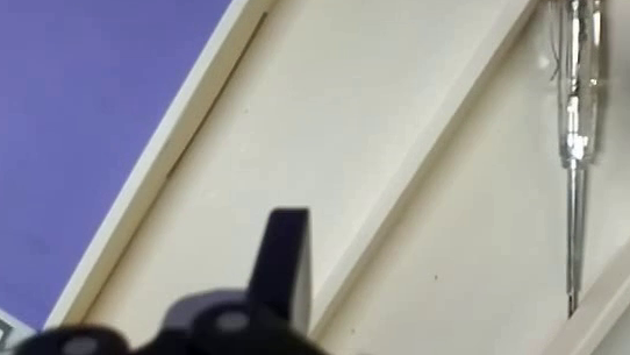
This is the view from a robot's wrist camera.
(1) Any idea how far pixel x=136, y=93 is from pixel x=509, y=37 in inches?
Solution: Around 6.2 inches, point to point.
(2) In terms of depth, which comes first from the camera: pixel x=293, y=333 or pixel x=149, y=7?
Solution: Pixel x=293, y=333 is the nearer one.
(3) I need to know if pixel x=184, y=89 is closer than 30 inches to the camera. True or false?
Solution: True
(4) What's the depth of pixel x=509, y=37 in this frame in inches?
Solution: That's 12.4 inches.
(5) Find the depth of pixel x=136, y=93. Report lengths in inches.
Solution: Estimated at 14.3 inches.
